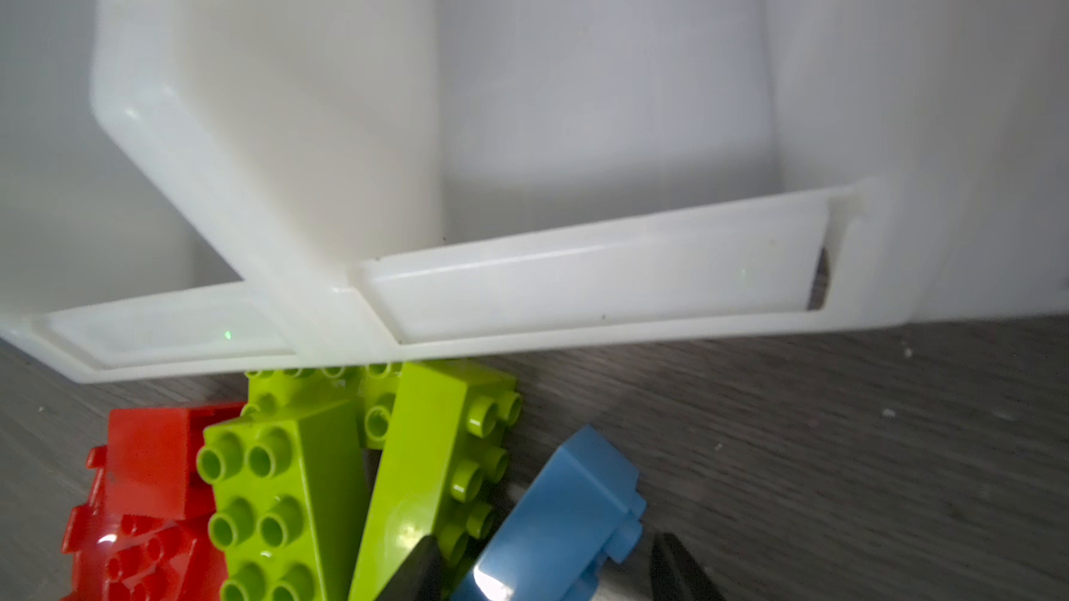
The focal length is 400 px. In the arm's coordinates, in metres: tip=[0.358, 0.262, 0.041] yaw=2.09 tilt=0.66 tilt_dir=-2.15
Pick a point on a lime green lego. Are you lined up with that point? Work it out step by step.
Lime green lego: pixel (456, 401)
Spot straight below the gripper: (545, 553)
Gap right in the picture ~ -0.019 m
Gap up in the picture ~ 0.033 m
Picture right, in the arm's axes = (cos(yaw), sin(yaw)) = (cos(2.09), sin(2.09)) = (-0.496, 0.868)
Picture up, in the arm's axes = (-sin(yaw), cos(yaw)) = (-0.868, -0.496)
Move = gap right * picture right + gap up * picture up = -0.019 * (-0.496, 0.868) + 0.033 * (-0.868, -0.496) = (-0.019, -0.033) m
Target = tip + move = (0.358, 0.262) + (-0.019, -0.033) = (0.339, 0.229) m
Distance to move = sqrt((-0.019)**2 + (-0.033)**2) = 0.038 m
Lined up (within 0.02 m)? 0.038 >= 0.02, so no
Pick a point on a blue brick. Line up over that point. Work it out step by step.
Blue brick: pixel (572, 524)
Spot straight below the gripper: (545, 553)
Gap right in the picture ~ 0.009 m
Gap up in the picture ~ 0.009 m
Picture right, in the arm's axes = (cos(yaw), sin(yaw)) = (cos(2.09), sin(2.09)) = (-0.496, 0.868)
Picture up, in the arm's axes = (-sin(yaw), cos(yaw)) = (-0.868, -0.496)
Move = gap right * picture right + gap up * picture up = 0.009 * (-0.496, 0.868) + 0.009 * (-0.868, -0.496) = (-0.012, 0.003) m
Target = tip + move = (0.358, 0.262) + (-0.012, 0.003) = (0.346, 0.265) m
Distance to move = sqrt((-0.012)**2 + 0.003**2) = 0.012 m
Already lined up (within 0.02 m)? 0.012 < 0.02, so yes
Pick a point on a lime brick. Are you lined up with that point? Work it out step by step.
Lime brick: pixel (281, 459)
Spot straight below the gripper: (545, 553)
Gap right in the picture ~ -0.059 m
Gap up in the picture ~ 0.020 m
Picture right, in the arm's axes = (cos(yaw), sin(yaw)) = (cos(2.09), sin(2.09)) = (-0.496, 0.868)
Picture up, in the arm's axes = (-sin(yaw), cos(yaw)) = (-0.868, -0.496)
Move = gap right * picture right + gap up * picture up = -0.059 * (-0.496, 0.868) + 0.020 * (-0.868, -0.496) = (0.012, -0.061) m
Target = tip + move = (0.358, 0.262) + (0.012, -0.061) = (0.370, 0.201) m
Distance to move = sqrt(0.012**2 + (-0.061)**2) = 0.062 m
Lined up (within 0.02 m)? 0.062 >= 0.02, so no
